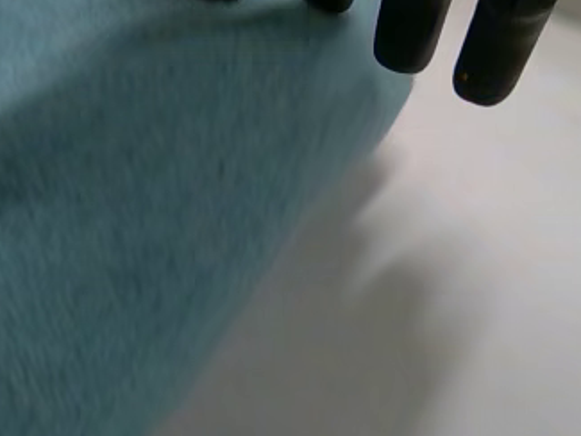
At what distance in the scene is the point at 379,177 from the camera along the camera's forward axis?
0.393 meters

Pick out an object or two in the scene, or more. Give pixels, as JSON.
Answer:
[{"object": "towel", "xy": [36, 302]}]

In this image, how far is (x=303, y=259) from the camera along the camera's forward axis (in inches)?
13.11

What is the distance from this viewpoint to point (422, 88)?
0.474m

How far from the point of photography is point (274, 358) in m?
0.287
